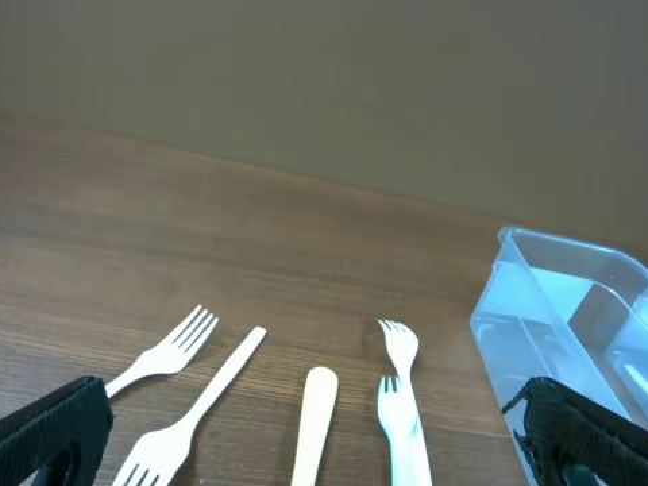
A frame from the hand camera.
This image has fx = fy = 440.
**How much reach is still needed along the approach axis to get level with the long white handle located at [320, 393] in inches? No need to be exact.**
around 6 inches

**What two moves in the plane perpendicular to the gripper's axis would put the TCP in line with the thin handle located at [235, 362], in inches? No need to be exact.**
left 2 inches; down 6 inches

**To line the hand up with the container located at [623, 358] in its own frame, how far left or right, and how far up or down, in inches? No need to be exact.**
right 11 inches; down 8 inches

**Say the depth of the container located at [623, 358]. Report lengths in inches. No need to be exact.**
around 15 inches

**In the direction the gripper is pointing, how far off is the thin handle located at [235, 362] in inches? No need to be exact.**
around 7 inches

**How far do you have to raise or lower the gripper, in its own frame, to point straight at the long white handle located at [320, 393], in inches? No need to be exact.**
down 6 inches

